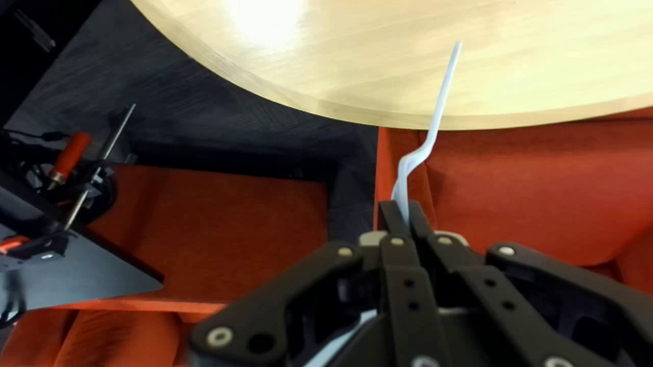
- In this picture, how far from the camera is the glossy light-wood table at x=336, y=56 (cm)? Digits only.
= 47.9
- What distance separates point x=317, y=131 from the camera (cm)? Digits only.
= 132.9
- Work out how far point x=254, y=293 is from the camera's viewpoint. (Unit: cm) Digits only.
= 10.0
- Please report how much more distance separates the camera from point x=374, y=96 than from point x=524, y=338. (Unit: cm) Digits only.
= 44.9
